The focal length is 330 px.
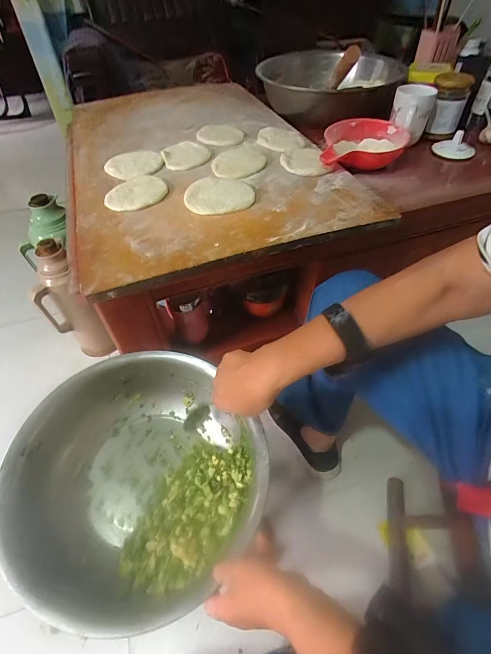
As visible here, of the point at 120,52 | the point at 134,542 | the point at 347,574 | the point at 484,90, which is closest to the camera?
the point at 134,542

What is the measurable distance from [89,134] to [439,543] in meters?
1.19

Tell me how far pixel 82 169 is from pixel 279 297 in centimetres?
51.5

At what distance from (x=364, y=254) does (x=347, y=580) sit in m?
0.65

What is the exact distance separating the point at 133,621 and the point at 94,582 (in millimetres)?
64

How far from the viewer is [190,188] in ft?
1.95

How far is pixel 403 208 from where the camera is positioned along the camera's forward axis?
0.59 m

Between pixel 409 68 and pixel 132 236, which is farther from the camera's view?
pixel 409 68

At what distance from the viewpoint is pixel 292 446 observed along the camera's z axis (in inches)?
32.33

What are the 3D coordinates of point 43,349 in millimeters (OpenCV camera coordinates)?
(-717, 79, 1177)

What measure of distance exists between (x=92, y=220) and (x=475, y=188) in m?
0.73

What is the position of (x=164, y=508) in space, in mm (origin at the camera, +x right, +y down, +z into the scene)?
(-113, 255, 465)

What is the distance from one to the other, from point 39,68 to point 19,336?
3.933 feet

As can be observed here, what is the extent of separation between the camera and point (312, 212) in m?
0.56

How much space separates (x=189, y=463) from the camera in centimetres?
52.9

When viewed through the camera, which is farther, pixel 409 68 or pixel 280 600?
pixel 409 68

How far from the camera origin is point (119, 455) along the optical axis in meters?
0.52

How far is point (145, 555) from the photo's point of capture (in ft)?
1.41

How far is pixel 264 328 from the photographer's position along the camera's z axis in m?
0.89

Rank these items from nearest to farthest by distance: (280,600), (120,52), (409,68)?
(280,600) < (409,68) < (120,52)

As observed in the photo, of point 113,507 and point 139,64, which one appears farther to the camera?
point 139,64

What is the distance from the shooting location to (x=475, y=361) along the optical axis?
1.485ft

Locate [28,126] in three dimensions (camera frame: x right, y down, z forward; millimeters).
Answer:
(-1288, -1192, 1966)
